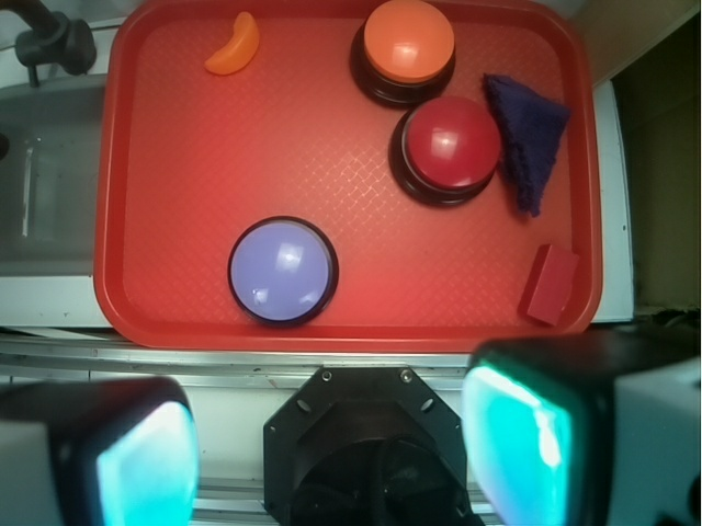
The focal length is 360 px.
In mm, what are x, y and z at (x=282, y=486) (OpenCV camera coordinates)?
(-37, 157, 254)

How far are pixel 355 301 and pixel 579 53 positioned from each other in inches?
11.34

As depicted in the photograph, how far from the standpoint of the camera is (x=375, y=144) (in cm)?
29.3

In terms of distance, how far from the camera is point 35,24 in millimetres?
242

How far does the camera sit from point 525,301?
28.6cm

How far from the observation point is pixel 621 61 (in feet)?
0.83

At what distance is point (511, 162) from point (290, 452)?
0.902ft

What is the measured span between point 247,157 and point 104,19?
0.619 feet

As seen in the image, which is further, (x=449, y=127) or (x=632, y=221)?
(x=632, y=221)

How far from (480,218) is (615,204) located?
12.9 cm

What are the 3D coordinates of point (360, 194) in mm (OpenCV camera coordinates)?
(22, -59, 291)

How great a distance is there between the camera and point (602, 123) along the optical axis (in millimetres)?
303

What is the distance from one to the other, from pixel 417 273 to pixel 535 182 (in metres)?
0.11

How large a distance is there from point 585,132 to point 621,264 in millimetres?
118

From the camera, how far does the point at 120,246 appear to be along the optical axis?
28.2cm

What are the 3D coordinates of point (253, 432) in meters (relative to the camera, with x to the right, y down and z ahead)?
(-0.062, 0.128, 0.279)

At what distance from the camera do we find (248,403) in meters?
0.28

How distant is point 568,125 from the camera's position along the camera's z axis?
0.969ft

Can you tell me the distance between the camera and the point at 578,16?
11.18 inches
